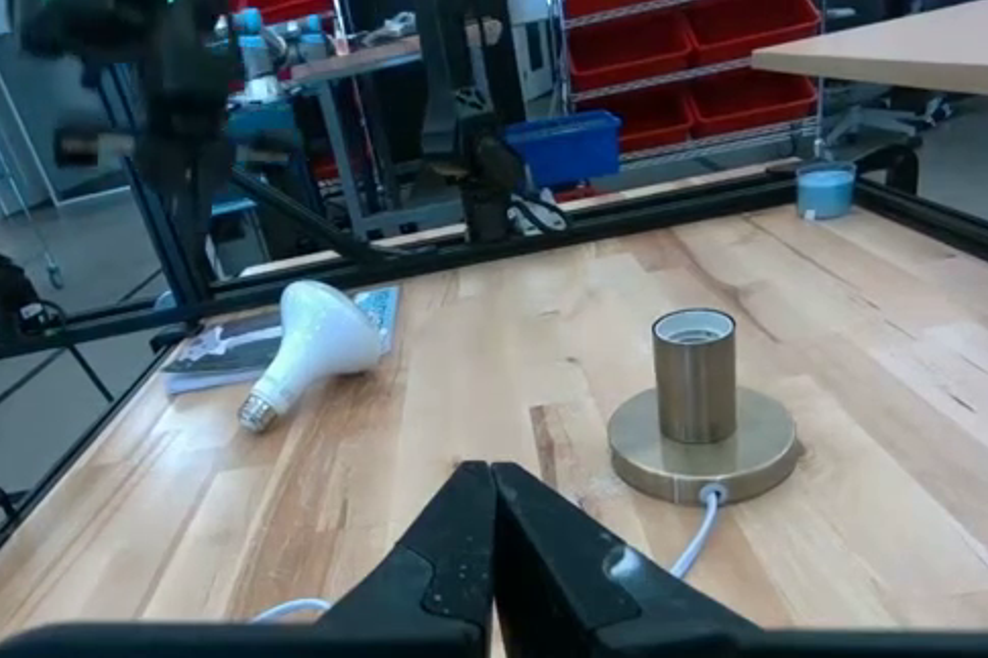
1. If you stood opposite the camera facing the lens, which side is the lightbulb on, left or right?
right
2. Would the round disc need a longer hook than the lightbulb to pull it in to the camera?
no
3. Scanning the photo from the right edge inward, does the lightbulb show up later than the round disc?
yes
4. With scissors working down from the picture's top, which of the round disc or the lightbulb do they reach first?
the lightbulb
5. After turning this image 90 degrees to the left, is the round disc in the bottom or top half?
top
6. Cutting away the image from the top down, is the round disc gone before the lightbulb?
no
